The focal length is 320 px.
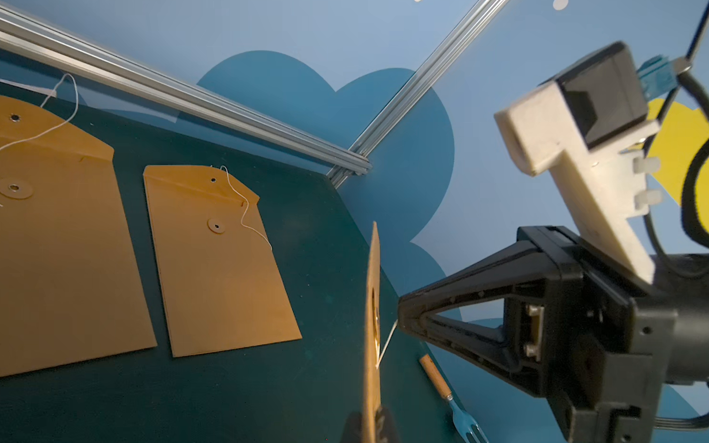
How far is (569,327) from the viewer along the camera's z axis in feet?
0.466

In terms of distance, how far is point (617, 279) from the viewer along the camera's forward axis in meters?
0.133

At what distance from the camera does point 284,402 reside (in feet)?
1.191

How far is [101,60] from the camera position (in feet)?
1.266

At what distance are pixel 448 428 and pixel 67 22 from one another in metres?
0.750

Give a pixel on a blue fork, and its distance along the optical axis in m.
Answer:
[459,416], 0.557 m

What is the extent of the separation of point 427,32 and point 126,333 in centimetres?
67.4

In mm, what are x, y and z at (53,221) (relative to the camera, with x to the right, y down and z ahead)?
(-281, 0, 312)

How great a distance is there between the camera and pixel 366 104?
2.360 ft

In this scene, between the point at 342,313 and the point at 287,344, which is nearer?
the point at 287,344

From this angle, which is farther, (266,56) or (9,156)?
(266,56)

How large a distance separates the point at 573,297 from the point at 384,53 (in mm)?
603

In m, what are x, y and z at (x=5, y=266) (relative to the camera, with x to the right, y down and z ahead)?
(-0.280, 0.034, 0.267)

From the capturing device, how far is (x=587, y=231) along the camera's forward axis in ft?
0.485

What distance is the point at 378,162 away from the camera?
79.8cm

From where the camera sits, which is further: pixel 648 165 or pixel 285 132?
pixel 285 132

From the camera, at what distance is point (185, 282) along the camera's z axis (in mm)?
366

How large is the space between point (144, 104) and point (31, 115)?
0.141 meters
